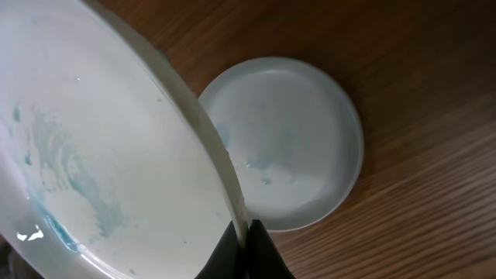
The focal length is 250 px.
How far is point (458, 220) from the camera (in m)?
0.245
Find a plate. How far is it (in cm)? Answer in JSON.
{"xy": [281, 111], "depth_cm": 27.4}
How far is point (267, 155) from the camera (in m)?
0.282
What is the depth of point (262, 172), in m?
0.284
